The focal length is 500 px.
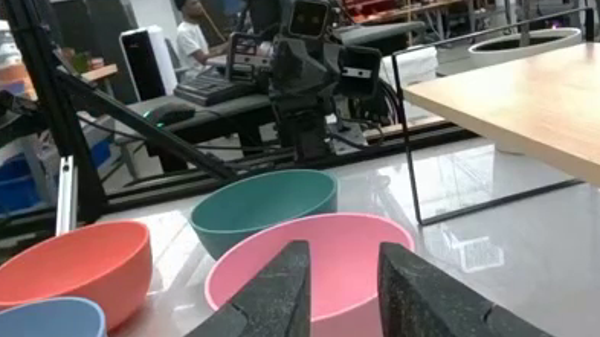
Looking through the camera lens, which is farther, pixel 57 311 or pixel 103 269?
pixel 103 269

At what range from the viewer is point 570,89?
35.6 cm

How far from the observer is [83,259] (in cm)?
51.4

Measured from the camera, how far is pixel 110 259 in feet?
1.70

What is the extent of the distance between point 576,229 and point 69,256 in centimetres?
48.5

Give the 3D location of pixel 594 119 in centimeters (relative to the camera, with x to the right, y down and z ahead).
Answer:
(17.2, -2.8, 28.7)

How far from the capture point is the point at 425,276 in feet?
0.28

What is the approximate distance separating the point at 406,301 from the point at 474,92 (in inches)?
14.29

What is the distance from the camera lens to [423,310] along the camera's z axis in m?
0.07

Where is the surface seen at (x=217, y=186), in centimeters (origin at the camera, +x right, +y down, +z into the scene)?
(-12.9, 2.9, 77.1)

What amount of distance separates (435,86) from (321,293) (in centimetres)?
22.8

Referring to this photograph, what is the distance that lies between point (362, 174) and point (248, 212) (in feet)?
0.55

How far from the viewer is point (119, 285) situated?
435 mm

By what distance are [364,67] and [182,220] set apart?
12.41 inches

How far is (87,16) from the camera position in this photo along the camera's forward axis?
269.8 cm

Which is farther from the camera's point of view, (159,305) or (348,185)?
(348,185)

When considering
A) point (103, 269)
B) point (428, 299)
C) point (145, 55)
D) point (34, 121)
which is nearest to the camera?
point (428, 299)

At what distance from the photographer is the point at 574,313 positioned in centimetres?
31.3

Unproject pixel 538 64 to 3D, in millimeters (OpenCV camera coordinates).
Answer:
(221, -96, 457)

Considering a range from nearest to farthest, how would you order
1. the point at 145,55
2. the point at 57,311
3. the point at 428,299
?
the point at 428,299, the point at 57,311, the point at 145,55

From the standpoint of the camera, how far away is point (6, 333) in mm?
376

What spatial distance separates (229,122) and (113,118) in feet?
1.54

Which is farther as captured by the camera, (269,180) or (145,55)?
(145,55)
